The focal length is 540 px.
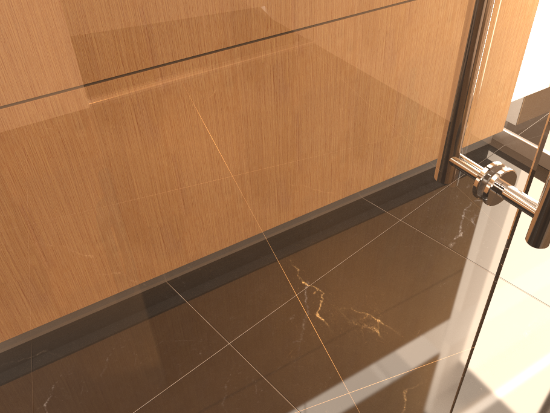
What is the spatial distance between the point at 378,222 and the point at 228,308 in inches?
6.5

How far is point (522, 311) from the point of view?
2.03m

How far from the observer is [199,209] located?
1.28 feet

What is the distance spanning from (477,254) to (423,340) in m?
0.14

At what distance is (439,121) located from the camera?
484 millimetres

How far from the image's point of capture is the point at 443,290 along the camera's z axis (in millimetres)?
680

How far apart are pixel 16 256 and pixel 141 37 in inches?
6.1

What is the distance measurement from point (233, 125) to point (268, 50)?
5cm

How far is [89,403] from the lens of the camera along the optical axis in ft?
1.44

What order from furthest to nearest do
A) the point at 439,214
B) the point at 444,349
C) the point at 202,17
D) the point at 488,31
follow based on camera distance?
the point at 444,349
the point at 439,214
the point at 488,31
the point at 202,17

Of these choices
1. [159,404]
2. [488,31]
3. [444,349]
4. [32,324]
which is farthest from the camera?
[444,349]

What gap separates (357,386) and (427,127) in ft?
1.24

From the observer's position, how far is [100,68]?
30cm

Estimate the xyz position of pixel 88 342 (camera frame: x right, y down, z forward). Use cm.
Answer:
(-14, 10, 40)

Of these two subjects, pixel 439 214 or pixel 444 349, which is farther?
pixel 444 349

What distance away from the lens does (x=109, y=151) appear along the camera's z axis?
326 mm

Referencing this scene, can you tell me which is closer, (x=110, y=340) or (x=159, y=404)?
(x=110, y=340)

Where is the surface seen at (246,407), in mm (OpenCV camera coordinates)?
(-30, 218, 579)

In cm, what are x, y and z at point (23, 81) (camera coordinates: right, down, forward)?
(-13, -6, 28)

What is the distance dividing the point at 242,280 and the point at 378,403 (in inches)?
16.4

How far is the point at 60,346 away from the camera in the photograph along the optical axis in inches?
15.3

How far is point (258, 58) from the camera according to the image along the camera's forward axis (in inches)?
13.7

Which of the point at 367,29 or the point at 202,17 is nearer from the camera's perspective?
the point at 202,17
